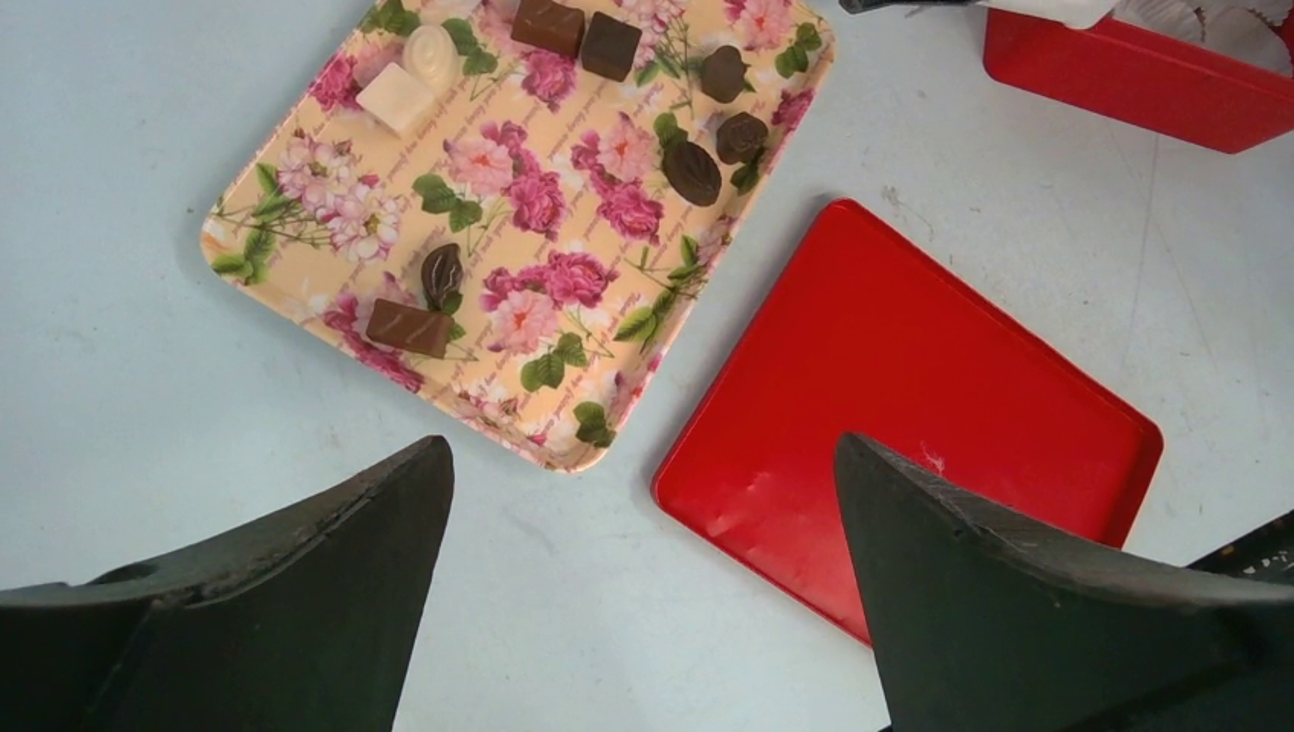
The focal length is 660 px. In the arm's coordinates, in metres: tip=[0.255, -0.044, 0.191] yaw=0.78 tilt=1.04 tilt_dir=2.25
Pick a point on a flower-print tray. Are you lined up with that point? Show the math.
Flower-print tray: at (524, 179)
Where the gripper would land if lowered vertically: (587, 457)
Gap right in the image ≈ -0.034 m
Gap up in the image ≈ 0.142 m
Image right, in the arm's axes = (cos(yaw), sin(yaw)) = (cos(0.78), sin(0.78)) = (0.711, 0.703)
Image up, in the arm's axes = (-sin(yaw), cos(yaw)) = (-0.703, 0.711)
Move = gap right × image right + gap up × image up = -0.034 × (0.711, 0.703) + 0.142 × (-0.703, 0.711) = (-0.124, 0.077) m
Target = tip + move = (0.255, -0.044) + (-0.124, 0.077) = (0.131, 0.033) m
Distance to move = √((-0.124)² + 0.077²) = 0.146 m
Lined up (within 0.02 m)? 0.146 ≥ 0.02, so no
